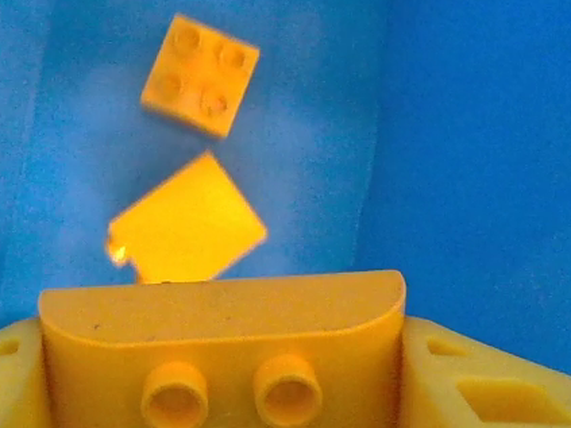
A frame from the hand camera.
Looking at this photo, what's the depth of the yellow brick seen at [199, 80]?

7.0 in

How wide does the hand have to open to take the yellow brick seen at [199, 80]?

1.2 in

